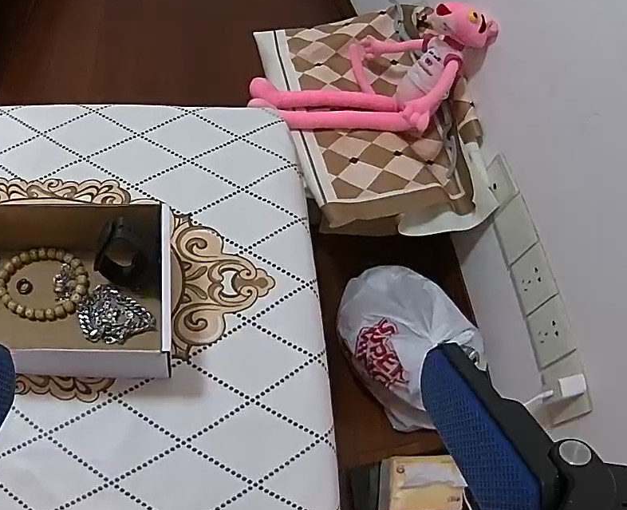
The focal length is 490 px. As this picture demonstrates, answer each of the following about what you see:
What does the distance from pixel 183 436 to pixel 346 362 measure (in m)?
0.553

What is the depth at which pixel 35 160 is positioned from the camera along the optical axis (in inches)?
17.03

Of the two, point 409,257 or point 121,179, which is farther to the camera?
point 409,257

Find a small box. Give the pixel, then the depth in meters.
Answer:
(423, 485), 0.707 meters

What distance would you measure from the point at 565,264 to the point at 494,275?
180mm

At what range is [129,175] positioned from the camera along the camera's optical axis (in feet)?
1.477

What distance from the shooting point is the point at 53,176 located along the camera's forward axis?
1.408ft

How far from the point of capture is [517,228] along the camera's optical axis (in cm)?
76.1

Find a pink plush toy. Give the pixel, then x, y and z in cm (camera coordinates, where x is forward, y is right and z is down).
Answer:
[425, 74], at (81.0, 20.6, -30.8)

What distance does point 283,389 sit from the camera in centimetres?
38.6

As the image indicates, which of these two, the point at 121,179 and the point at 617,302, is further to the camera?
the point at 617,302

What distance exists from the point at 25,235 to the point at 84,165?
4.41 inches

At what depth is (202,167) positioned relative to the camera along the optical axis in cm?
47.5

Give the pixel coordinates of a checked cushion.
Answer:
(380, 159)

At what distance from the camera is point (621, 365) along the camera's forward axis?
1.793 ft

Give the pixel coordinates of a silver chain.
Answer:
[114,314]

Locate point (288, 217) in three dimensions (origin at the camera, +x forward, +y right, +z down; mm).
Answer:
(467, -24, -35)

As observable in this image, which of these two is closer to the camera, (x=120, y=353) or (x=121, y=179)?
(x=120, y=353)

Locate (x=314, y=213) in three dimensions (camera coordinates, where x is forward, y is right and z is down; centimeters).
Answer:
(84.1, 0.2, -7.0)

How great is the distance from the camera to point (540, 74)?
2.173 feet

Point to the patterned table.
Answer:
[139, 461]

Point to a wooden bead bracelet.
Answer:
(41, 282)

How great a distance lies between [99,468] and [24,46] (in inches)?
49.41
